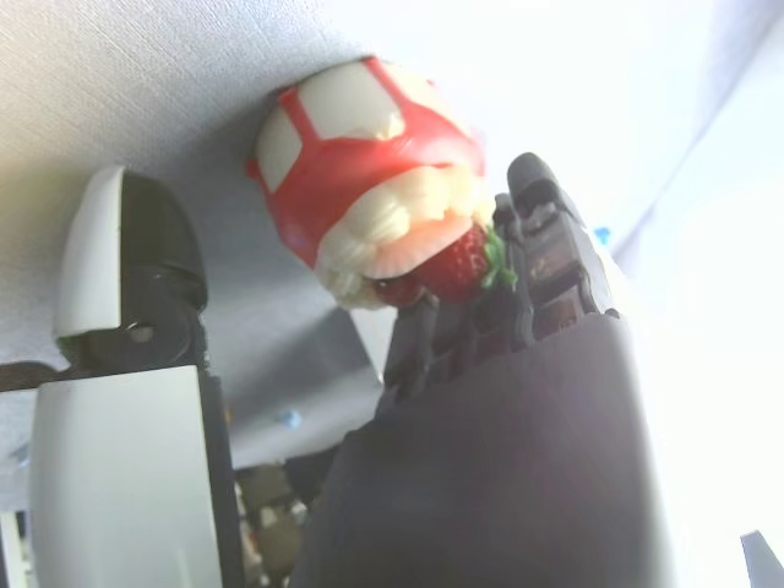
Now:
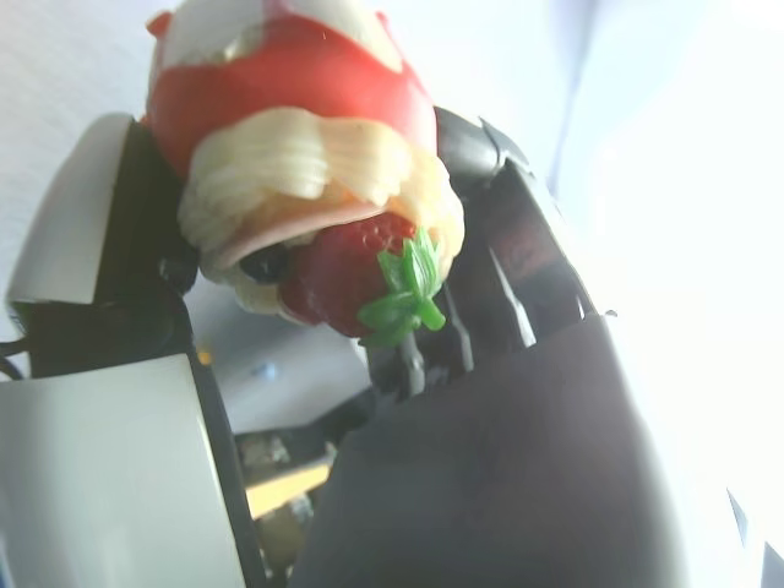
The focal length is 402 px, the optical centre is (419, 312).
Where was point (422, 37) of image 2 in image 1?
[556, 77]
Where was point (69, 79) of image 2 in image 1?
[46, 132]
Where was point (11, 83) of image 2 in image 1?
out of view
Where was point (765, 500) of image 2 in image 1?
out of view
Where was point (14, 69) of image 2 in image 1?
out of view
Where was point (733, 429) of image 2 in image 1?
out of view
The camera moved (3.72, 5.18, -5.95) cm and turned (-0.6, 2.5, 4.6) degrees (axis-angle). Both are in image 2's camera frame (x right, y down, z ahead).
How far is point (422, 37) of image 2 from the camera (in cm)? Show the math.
In image 1: (556, 77)
Lens distortion: small
With the camera's turn undone = (556, 77) rotated by (0.6, -2.5, -4.6) degrees = (518, 65)
Shift in x = 518 - 422 = 96 px
Pixels from centre = 518 - 419 = 99 px
Depth = (focal length × move right - pixels from centre × move ahead) / shift = (402 × 3.72 - 99 × (-5.95)) / 96 = (1495.44 - (-589.05)) / 96 = 2084.49 / 96 = 21.7 cm
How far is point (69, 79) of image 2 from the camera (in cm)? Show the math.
In image 1: (46, 132)
Lens distortion: too large to triangulate
Depth ≈ 14.6 cm
